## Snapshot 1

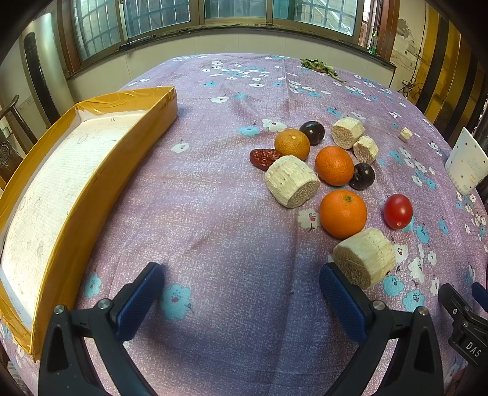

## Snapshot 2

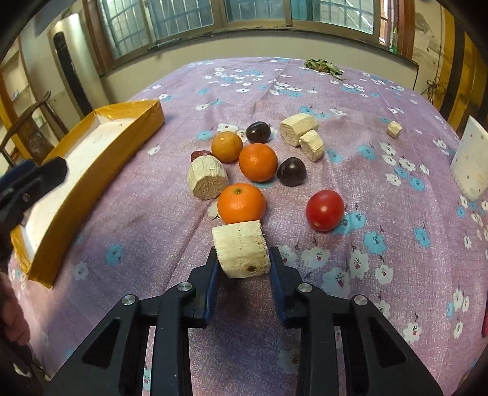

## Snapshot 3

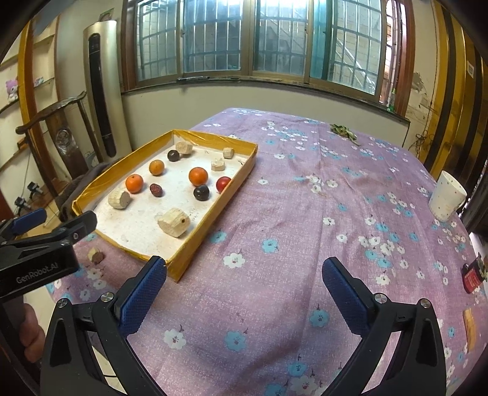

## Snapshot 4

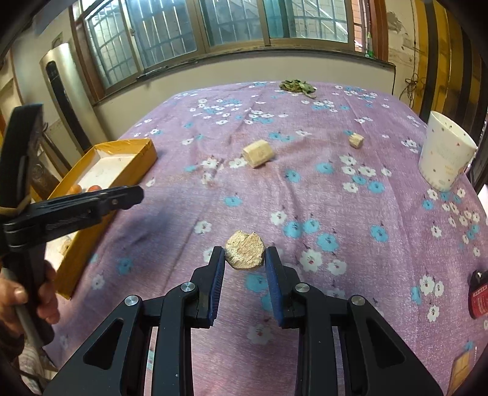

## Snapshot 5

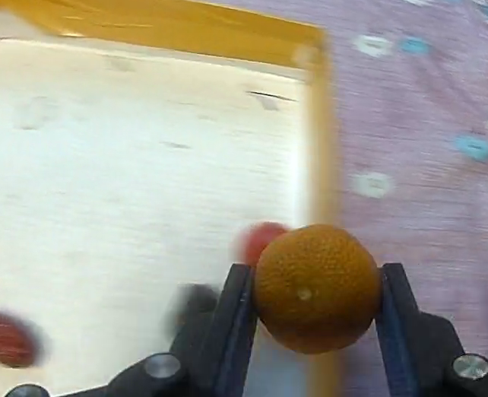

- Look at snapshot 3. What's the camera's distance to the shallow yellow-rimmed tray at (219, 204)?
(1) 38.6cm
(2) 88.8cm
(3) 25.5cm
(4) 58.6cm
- (3)
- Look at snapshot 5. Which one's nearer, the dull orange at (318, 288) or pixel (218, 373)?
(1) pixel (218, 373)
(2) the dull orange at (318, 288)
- (1)
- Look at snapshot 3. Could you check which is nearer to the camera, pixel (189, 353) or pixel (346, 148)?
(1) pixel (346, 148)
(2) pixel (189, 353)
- (2)
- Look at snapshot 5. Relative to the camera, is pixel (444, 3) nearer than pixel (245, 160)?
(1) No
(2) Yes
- (1)
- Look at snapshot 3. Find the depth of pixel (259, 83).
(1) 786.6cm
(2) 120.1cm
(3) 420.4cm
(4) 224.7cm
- (2)
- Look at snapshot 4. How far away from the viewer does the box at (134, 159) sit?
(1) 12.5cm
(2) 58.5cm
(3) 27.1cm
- (3)
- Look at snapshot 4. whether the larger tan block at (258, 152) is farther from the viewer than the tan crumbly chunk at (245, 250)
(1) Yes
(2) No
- (1)
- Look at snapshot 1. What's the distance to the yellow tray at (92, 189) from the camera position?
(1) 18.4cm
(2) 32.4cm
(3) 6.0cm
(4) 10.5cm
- (4)
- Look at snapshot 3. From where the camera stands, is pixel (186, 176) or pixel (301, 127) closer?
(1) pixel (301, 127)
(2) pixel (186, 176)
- (2)
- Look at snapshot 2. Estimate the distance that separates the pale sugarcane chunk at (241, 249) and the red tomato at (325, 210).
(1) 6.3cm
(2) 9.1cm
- (1)
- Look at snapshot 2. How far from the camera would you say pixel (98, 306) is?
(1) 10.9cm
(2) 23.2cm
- (1)
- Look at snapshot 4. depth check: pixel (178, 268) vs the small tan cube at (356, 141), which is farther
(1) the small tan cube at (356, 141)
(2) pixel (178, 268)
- (1)
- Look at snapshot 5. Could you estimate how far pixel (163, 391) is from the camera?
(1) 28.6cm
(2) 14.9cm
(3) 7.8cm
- (3)
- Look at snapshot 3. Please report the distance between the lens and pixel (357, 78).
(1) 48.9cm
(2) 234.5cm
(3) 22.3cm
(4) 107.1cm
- (4)
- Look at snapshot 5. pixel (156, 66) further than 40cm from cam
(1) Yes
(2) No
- (2)
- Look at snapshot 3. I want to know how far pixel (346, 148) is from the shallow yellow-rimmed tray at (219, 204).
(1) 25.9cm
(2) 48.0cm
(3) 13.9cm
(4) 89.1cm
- (2)
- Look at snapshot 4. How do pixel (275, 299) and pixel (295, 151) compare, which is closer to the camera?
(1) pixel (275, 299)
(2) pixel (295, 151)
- (1)
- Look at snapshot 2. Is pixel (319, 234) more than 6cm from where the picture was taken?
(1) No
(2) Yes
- (2)
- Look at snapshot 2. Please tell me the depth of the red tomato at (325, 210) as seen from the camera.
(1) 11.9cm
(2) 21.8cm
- (1)
